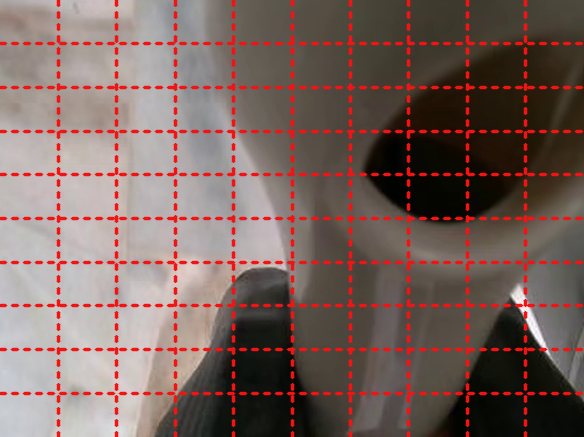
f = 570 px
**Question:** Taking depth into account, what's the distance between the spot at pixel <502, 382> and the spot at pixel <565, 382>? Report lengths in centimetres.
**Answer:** 0.8

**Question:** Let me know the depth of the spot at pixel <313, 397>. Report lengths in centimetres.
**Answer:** 6.6

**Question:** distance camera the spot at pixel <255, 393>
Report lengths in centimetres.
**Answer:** 6.0

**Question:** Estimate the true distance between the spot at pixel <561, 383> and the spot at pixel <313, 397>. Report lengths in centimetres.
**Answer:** 2.8

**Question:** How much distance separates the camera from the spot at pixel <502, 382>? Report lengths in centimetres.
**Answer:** 6.2

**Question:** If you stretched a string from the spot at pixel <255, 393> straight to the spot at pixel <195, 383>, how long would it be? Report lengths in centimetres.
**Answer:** 0.7

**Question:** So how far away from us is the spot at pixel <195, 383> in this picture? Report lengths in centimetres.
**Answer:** 6.1

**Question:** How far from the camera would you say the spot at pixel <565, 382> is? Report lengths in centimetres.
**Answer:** 6.2

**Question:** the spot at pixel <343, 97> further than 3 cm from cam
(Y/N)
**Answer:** Y

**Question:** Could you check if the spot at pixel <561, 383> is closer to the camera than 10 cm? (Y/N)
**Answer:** Y

